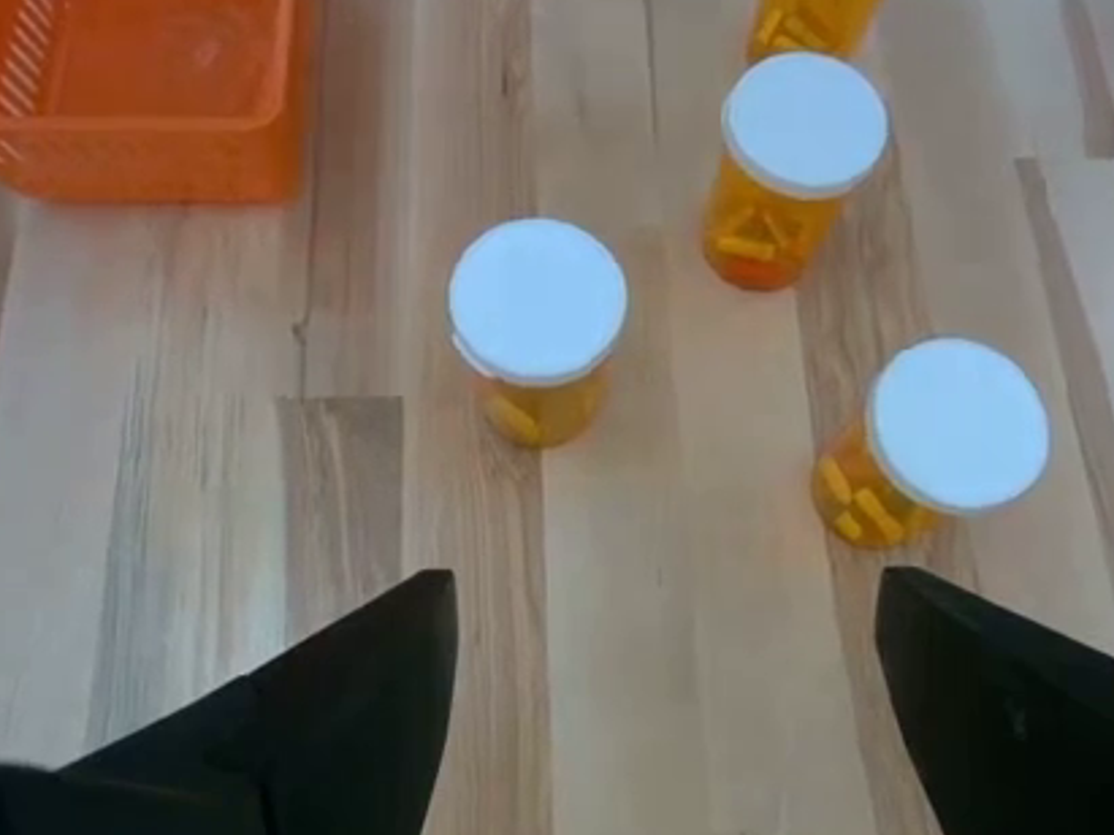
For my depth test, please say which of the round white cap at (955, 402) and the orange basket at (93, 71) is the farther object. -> orange basket
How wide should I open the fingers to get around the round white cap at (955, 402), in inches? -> 1.8
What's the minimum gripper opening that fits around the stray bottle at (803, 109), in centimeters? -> 3.9
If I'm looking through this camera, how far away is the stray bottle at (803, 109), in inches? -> 9.6
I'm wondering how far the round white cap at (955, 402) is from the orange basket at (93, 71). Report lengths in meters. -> 0.310
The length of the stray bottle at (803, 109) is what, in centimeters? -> 7.3
